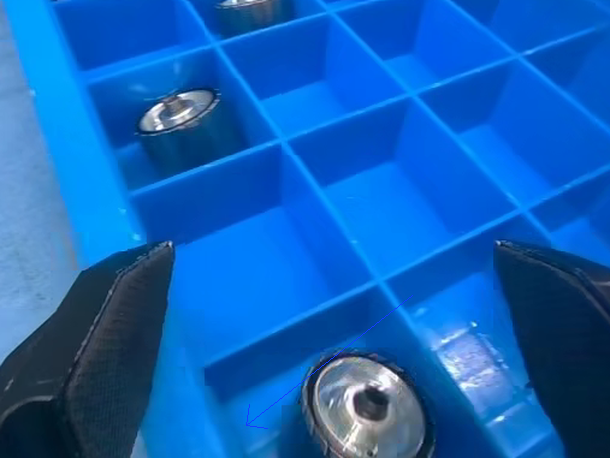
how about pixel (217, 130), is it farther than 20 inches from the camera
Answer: No.
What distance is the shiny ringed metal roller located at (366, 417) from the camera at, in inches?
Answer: 4.3 inches.
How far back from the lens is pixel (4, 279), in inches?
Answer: 6.6 inches.
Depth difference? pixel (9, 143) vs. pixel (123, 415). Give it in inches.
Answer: 5.2 inches.
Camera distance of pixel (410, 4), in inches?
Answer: 8.1 inches.
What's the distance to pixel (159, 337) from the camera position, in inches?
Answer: 3.5 inches.
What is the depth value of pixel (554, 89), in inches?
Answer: 6.9 inches.
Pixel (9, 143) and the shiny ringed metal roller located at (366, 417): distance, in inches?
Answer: 7.6 inches.
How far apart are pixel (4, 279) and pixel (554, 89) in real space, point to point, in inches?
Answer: 8.4 inches.
